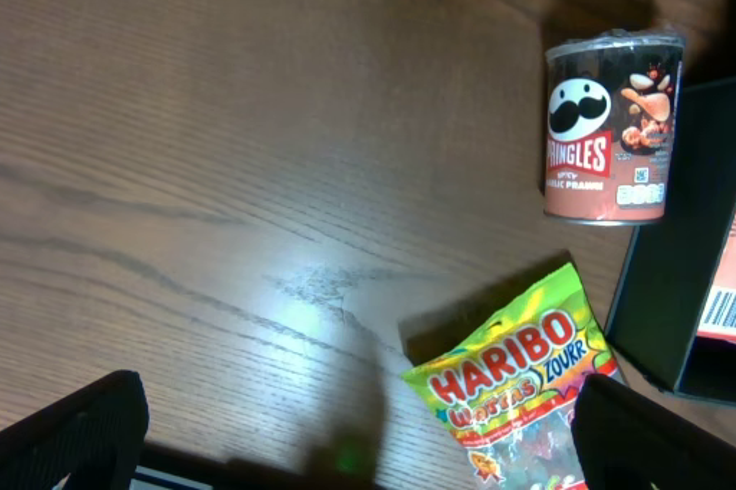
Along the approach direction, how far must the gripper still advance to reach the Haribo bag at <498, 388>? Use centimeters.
Roughly 17.3 cm.

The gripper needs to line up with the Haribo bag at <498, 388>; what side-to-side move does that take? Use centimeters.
Roughly 10.0 cm right.

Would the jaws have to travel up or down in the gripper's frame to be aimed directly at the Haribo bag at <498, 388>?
Move the gripper down.

